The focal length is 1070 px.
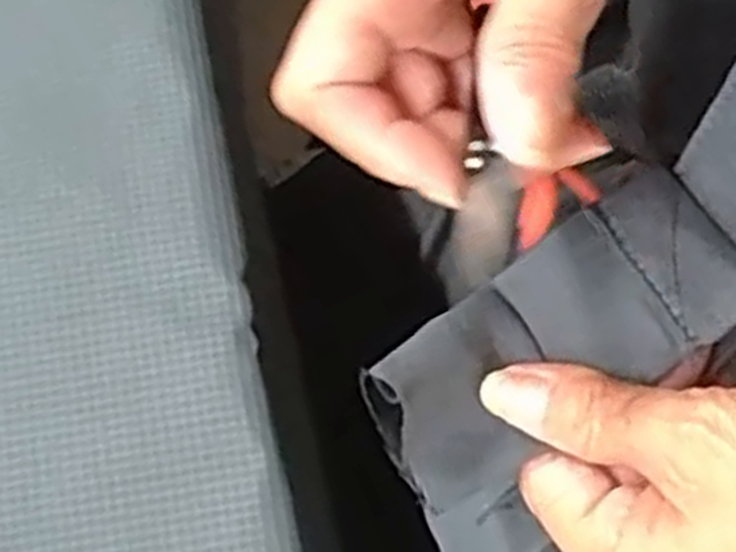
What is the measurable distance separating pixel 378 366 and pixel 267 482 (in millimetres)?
84

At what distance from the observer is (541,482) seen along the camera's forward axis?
0.253m

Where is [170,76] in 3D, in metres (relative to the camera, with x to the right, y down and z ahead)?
(-0.067, -0.068, 0.361)

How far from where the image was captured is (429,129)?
0.229 m

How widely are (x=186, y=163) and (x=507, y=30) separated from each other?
0.159 metres

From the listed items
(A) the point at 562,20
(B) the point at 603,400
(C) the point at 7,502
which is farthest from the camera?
(C) the point at 7,502

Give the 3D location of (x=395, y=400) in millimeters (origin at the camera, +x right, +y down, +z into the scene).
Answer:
(6, 28, 247)

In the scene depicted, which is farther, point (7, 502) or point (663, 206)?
point (7, 502)

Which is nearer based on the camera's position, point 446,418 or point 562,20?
point 562,20

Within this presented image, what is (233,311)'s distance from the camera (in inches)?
13.05

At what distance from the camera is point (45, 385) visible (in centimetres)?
33.8

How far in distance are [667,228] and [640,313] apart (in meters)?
0.023

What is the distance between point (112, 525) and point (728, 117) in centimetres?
20.8

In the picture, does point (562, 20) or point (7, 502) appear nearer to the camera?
point (562, 20)

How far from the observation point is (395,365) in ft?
0.817

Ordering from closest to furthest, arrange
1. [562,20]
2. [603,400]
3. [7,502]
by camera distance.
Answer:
1. [562,20]
2. [603,400]
3. [7,502]

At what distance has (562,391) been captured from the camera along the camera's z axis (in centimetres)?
25.0

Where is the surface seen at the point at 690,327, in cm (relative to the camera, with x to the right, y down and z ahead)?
(7.5, 1.2, 24.5)

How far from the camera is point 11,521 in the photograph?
1.070ft

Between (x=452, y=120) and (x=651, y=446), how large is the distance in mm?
84

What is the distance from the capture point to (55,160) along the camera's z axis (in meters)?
0.355

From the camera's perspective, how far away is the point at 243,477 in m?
0.319

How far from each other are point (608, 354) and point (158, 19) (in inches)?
8.06
